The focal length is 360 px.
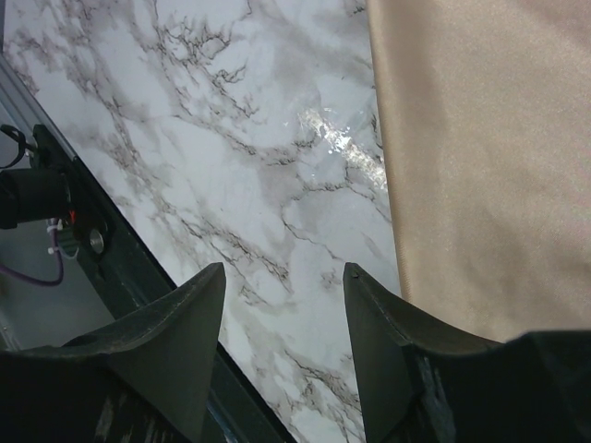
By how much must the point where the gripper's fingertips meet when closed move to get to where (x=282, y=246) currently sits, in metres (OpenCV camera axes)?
(-0.006, -0.002, 0.122)

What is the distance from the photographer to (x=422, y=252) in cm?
20.5

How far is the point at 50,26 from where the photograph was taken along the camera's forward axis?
41.1 cm

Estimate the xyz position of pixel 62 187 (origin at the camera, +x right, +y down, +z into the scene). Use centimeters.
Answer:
(-28.3, -4.3, 43.1)

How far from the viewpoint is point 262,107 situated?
25.7 cm

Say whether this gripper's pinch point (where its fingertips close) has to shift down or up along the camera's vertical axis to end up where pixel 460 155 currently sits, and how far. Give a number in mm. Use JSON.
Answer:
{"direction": "up", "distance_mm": 55}

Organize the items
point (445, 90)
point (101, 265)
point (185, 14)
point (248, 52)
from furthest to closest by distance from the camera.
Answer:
point (101, 265) > point (185, 14) > point (248, 52) > point (445, 90)

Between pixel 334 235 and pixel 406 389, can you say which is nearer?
pixel 406 389

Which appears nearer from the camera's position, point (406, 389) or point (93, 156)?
point (406, 389)

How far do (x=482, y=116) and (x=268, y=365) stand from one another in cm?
24.5

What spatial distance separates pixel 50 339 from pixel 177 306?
0.656 m

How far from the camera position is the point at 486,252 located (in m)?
0.189

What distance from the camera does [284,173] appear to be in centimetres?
25.7

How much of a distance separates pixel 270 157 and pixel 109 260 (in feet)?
0.919

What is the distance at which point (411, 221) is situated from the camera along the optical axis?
0.204m

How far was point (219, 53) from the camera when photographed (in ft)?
0.889

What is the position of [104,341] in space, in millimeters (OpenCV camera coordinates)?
(-39, 24, 73)

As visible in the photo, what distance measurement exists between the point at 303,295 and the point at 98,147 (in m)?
0.297

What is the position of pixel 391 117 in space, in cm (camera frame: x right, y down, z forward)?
(5.2, -5.8, 19.8)

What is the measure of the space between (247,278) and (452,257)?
0.164m

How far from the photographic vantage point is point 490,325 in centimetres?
19.4

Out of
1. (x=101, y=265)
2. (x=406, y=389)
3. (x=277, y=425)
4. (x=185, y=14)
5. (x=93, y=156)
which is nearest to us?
(x=406, y=389)

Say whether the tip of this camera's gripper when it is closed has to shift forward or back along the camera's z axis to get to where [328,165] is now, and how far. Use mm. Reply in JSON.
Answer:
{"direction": "forward", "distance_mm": 86}

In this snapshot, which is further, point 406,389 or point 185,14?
point 185,14

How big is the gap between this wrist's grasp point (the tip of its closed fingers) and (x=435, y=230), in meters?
0.097

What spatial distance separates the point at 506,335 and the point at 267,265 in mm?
166

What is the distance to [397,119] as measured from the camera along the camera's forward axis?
197mm
